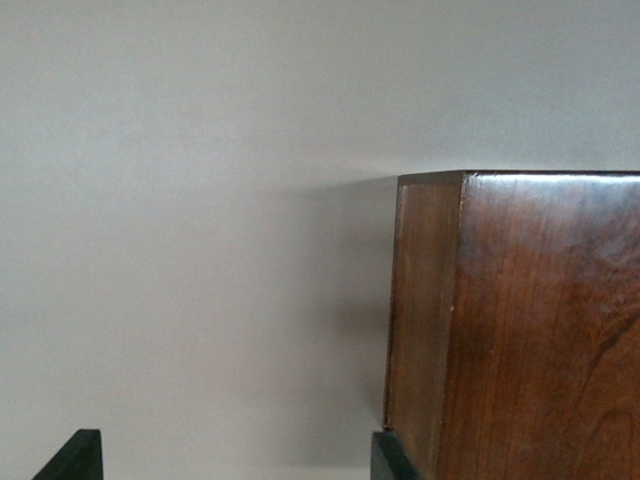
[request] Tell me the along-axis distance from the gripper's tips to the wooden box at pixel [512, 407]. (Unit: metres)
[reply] 0.234 metres in the pointing direction.
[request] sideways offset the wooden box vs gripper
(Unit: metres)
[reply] Should be 0.229 metres to the right.
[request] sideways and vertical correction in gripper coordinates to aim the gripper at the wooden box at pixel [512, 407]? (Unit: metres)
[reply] You'd move 0.229 metres to the right and 0.069 metres down.
